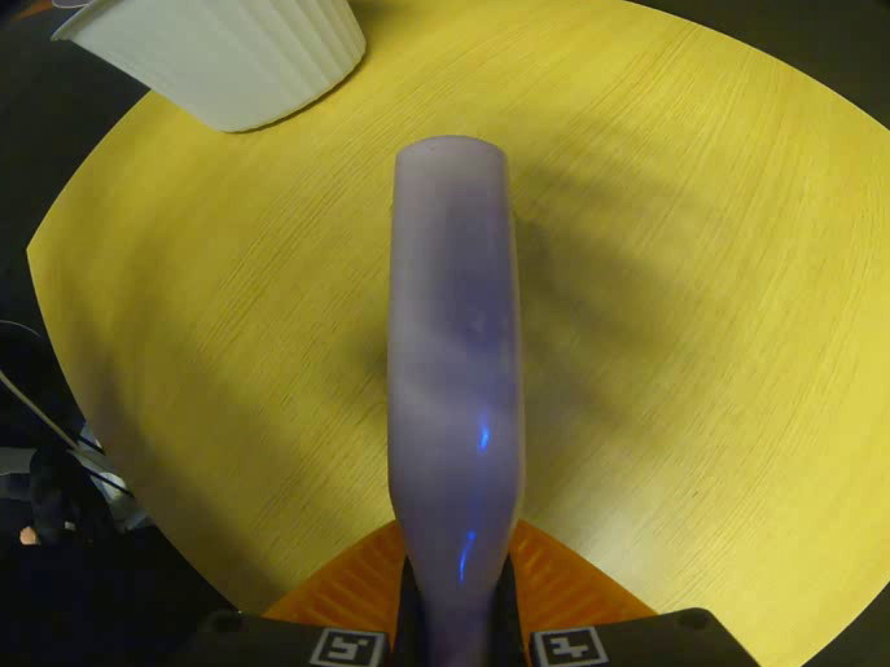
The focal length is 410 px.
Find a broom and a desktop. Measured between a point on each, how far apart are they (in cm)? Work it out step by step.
Broom: at (451, 341), depth ≈ 9.6 cm
Desktop: at (757, 404), depth ≈ 12.9 cm
Offset in the image plane ≈ 12.3 cm
Depth offset = 12.9 − 9.6 = 3.3 cm
Distance = √(offset in the image plane² + depth offset²) = √(12.3² + 3.3²) = 12.7 cm
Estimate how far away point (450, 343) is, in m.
0.10
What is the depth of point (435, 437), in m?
0.09
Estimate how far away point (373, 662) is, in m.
0.06
